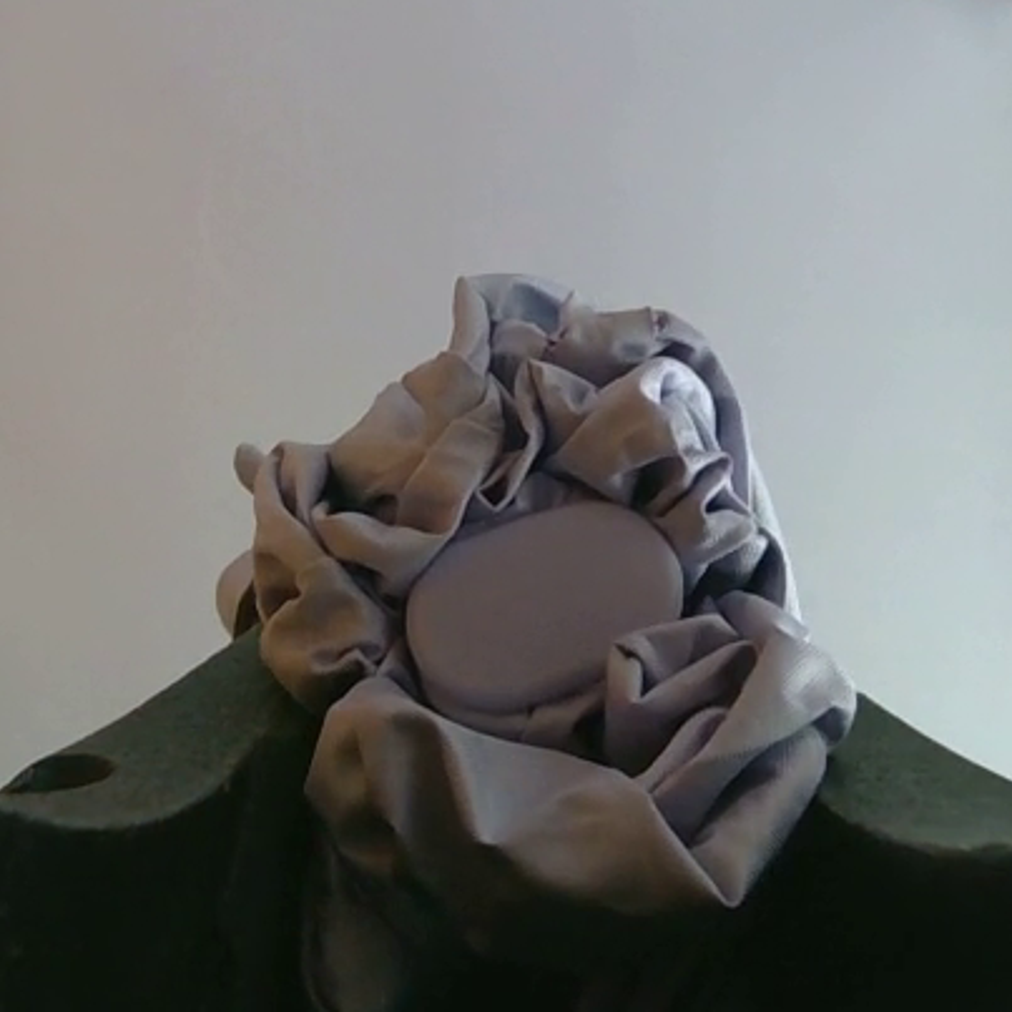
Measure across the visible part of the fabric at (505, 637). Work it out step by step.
True size ≈ 4.4 cm
Edges: (318, 712), (778, 529)
Size in the image = √((778 − 318)² + (712 − 529)²) = 495 px
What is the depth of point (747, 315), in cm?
87.3
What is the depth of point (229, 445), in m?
0.79
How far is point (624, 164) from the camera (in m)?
0.86
